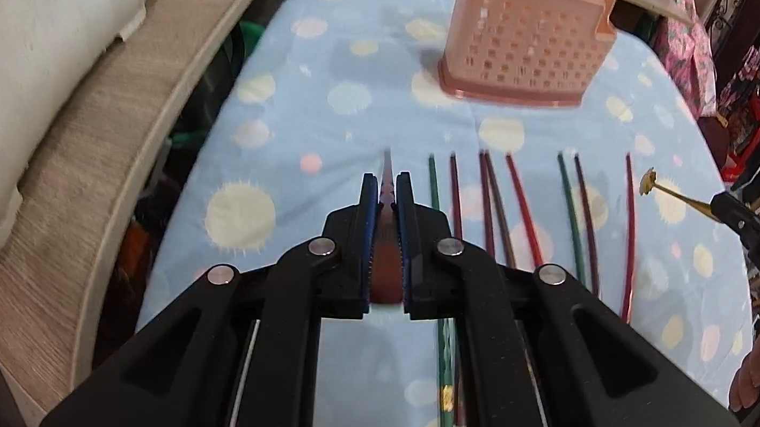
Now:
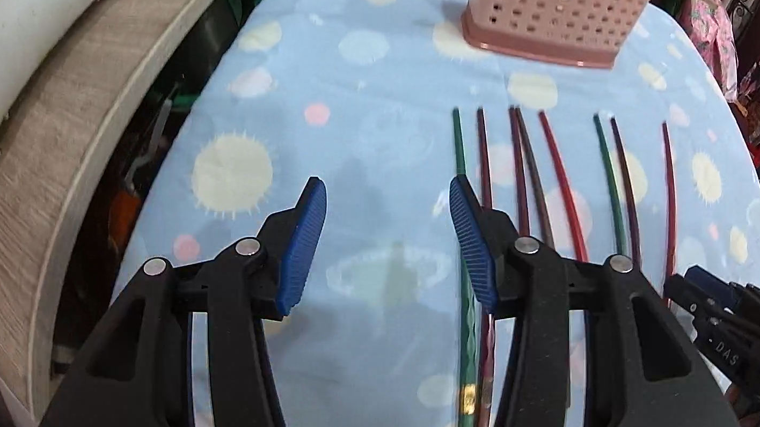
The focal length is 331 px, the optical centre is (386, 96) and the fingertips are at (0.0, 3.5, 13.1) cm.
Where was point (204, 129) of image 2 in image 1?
[213, 177]
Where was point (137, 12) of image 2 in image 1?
[143, 67]
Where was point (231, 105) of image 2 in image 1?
[236, 155]
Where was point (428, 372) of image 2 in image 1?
[413, 376]
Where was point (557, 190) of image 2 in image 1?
[521, 224]
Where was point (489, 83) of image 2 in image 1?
[461, 130]
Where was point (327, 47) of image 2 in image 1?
[316, 98]
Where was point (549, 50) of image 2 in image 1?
[519, 95]
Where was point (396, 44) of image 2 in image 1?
[379, 94]
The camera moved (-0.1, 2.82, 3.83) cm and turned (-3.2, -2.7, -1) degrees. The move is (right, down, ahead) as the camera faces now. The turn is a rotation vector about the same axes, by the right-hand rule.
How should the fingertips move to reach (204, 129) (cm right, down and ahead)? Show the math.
Match in image 1: (213, 177)
Lens distortion: too large to triangulate
Depth ~ 22.9 cm
Right of the camera ~ -14.2 cm
Down from the camera ~ 2.6 cm
Offset = (right, down, depth) - fingertips = (-14.2, 2.6, 22.9) - (0.0, 3.5, 13.1) = (-14.2, -0.9, 9.8) cm
Between the fingers? no
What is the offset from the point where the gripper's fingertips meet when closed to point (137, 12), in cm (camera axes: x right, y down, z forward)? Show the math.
Match in image 1: (143, 67)
Lens distortion: too large to triangulate
Depth ~ 22.0 cm
Right of the camera ~ -21.6 cm
Down from the camera ~ -7.3 cm
Offset = (right, down, depth) - fingertips = (-21.6, -7.3, 22.0) - (0.0, 3.5, 13.1) = (-21.6, -10.8, 8.9) cm
Between the fingers? no
